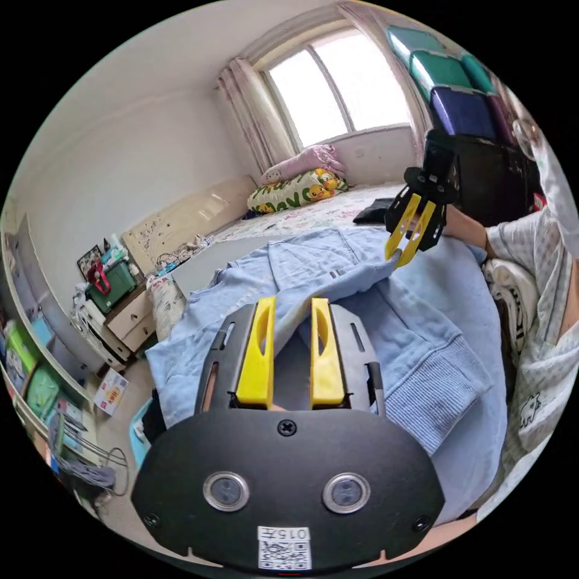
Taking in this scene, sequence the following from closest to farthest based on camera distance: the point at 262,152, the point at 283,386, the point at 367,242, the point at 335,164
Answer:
the point at 283,386 < the point at 367,242 < the point at 335,164 < the point at 262,152

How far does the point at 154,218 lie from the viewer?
6.199 feet

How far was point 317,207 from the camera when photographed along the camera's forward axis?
1.385 meters

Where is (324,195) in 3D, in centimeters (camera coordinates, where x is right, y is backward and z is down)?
(38.3, -172.3, -112.8)

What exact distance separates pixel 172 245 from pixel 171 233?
0.205 meters

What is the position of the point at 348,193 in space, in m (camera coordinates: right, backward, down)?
(0.646, -1.638, -1.126)

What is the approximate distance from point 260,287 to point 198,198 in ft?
9.278

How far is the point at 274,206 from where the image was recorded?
2047mm

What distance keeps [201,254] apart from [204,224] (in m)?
1.265

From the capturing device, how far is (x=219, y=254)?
116.7 cm

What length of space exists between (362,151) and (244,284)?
243.1 cm

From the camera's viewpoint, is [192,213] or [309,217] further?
[192,213]

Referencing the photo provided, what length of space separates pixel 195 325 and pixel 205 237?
2.026 meters

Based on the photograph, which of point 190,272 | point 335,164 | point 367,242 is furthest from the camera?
point 335,164

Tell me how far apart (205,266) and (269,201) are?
151.3 cm

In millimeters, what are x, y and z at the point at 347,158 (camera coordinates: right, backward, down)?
(787, -1834, -1890)

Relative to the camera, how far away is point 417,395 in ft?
0.483

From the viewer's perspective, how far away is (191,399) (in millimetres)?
263

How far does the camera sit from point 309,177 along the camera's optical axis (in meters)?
1.640

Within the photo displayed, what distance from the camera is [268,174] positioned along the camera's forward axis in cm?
211.8

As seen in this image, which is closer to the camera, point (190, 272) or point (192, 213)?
point (190, 272)

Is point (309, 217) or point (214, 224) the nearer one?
point (309, 217)

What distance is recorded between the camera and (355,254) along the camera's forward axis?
0.455m
